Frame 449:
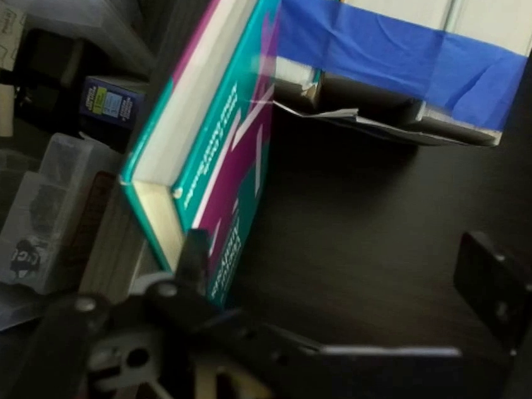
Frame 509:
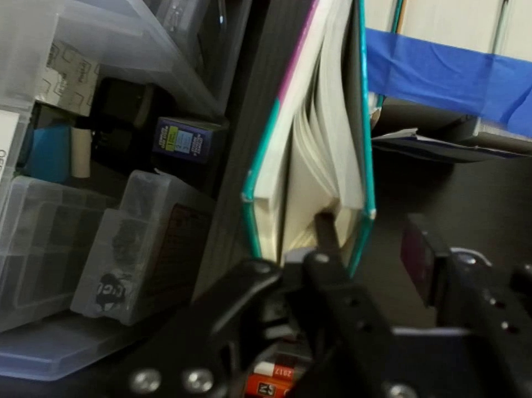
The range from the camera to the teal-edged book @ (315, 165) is 16.1 centimeters.
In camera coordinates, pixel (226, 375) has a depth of 9.3 centimeters.
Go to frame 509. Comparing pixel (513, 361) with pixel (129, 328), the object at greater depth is pixel (129, 328).
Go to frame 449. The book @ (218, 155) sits 21.8 centimeters from the camera.
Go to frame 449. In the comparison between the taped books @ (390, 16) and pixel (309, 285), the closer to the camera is the taped books @ (390, 16).
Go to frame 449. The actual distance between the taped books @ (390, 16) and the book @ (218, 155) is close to 18.0 centimeters.
